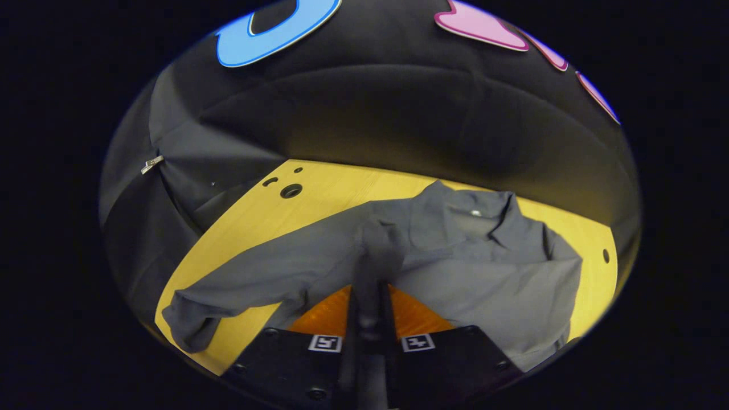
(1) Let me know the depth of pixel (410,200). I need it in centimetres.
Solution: 30.7
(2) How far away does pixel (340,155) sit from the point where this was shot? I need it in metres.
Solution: 0.400
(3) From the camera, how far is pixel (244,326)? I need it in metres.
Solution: 0.159
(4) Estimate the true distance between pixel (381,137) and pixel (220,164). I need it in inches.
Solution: 22.4
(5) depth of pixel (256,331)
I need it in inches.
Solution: 6.1
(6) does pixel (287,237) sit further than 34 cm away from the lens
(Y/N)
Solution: N
